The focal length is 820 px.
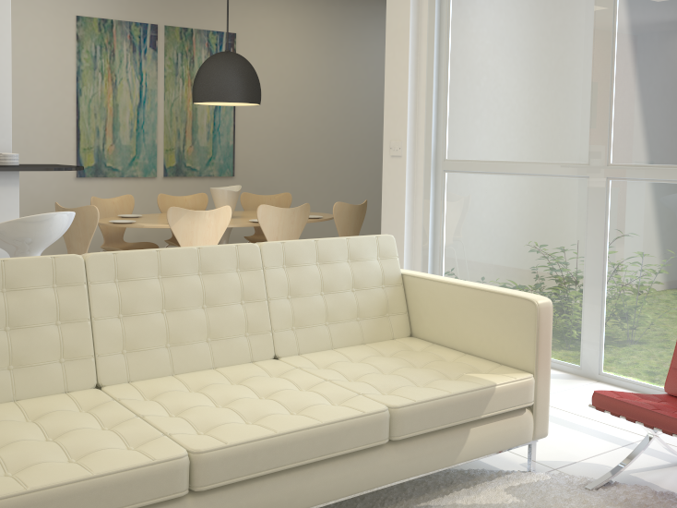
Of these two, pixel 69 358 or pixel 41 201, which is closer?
pixel 69 358

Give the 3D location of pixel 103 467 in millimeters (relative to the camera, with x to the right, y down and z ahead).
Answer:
(-653, 592, 2278)

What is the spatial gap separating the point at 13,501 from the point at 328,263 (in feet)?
6.24

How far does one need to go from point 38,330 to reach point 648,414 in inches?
87.9

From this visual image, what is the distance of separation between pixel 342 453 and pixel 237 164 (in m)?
6.16

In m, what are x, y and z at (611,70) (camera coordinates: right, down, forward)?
(1.57, -1.05, 4.72)

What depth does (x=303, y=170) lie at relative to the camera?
9.17m

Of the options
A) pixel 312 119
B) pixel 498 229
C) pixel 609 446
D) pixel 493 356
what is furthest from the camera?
pixel 312 119

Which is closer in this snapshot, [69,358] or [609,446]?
[69,358]

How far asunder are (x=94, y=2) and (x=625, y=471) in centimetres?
615

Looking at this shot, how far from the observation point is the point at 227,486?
99.9 inches

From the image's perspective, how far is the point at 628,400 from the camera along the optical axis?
322 cm

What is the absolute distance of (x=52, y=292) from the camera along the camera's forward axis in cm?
293

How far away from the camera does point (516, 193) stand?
5324mm

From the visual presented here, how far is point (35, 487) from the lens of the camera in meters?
2.14

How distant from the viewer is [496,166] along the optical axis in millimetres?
5422

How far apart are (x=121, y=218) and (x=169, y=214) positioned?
1077 mm

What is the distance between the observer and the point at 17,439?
247 cm

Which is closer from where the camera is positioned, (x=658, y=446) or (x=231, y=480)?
(x=231, y=480)

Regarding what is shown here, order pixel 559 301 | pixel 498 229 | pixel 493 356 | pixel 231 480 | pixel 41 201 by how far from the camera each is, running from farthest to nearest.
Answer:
pixel 41 201 > pixel 498 229 > pixel 559 301 > pixel 493 356 > pixel 231 480

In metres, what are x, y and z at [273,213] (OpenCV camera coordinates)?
(-0.51, -0.31, 6.32)

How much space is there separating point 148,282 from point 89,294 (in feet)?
0.80

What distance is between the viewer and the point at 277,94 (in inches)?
348
